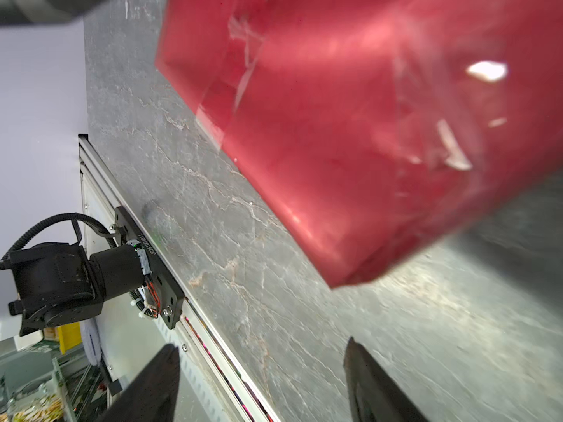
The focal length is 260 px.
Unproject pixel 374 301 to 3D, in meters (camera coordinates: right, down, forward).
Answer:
(0.054, 0.050, 0.160)

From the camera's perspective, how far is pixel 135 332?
46.9 centimetres

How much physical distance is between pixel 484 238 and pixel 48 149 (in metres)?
0.643

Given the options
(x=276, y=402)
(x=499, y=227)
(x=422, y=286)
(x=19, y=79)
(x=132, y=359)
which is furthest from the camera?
(x=132, y=359)

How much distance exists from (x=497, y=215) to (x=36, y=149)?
2.127ft

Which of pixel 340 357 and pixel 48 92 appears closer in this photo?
pixel 340 357

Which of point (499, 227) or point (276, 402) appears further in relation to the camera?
point (276, 402)

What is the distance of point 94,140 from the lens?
0.443 meters

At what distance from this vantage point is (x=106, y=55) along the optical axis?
346 mm

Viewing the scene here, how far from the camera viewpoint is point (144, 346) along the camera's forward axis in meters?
0.449

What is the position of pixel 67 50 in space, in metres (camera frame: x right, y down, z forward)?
(-0.358, -0.251, 0.409)

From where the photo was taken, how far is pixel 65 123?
0.461 meters

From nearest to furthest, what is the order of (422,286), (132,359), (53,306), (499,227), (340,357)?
1. (499,227)
2. (422,286)
3. (340,357)
4. (53,306)
5. (132,359)

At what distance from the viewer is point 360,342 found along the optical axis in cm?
17.1

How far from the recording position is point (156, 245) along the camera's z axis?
348mm

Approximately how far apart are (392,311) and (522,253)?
6.5cm

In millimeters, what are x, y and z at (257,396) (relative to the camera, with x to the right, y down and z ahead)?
(-25, 172, 259)

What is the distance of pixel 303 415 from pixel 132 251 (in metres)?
0.277

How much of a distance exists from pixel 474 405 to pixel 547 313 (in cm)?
5.7

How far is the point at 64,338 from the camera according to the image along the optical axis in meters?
0.700

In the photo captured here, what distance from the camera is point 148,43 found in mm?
270

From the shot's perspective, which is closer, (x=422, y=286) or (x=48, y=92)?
(x=422, y=286)

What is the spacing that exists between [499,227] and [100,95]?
0.492 meters
